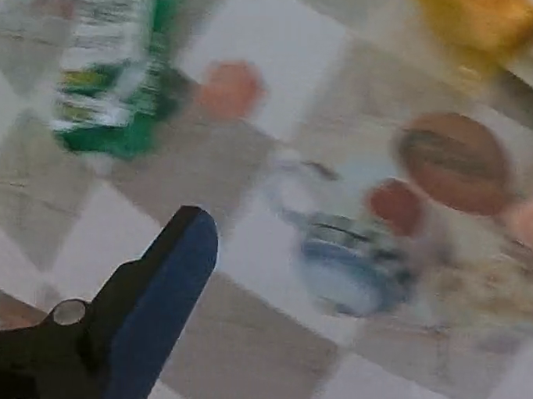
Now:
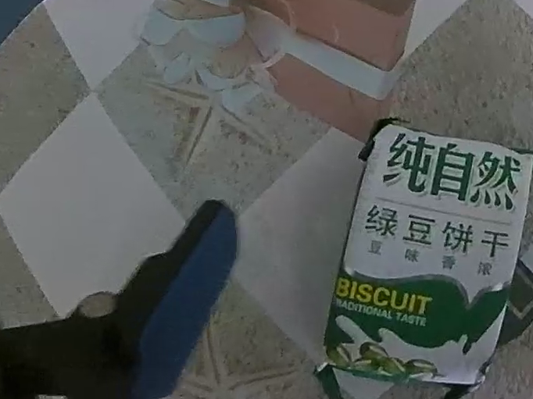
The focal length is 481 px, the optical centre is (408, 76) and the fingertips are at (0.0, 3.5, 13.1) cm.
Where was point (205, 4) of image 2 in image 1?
out of view
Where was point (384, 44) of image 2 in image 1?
out of view
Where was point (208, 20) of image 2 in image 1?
out of view
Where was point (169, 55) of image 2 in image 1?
[9, 15]
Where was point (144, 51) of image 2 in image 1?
out of view
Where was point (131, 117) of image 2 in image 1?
out of view
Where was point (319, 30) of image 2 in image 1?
out of view
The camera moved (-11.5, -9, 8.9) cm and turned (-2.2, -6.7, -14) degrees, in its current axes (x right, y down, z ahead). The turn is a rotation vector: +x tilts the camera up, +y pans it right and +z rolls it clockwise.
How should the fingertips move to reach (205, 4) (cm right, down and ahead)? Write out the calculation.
In image 1: out of view, so can't triangulate
Depth by eye ≈ 14.9 cm
Right of the camera ≈ -6.8 cm
Down from the camera ≈ -2.4 cm
From the fingertips = (right, down, depth) - fingertips = (-6.8, -2.4, 14.9) - (0.0, 3.5, 13.1) = (-6.8, -5.9, 1.8) cm
Between the fingers? no
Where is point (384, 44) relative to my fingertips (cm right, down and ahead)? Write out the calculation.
In image 1: out of view, so can't triangulate
Depth by eye ≈ 14.8 cm
Right of the camera = (x - centre x) × depth / focal length = (384 - 408) × 14.8 / 481 = -0.7 cm
Down from the camera = (y - centre y) × depth / focal length = (44 - 76) × 14.8 / 481 = -1.0 cm
From the fingertips = (right, down, depth) - fingertips = (-0.7, -1.0, 14.8) - (0.0, 3.5, 13.1) = (-0.7, -4.5, 1.7) cm
Between the fingers? no
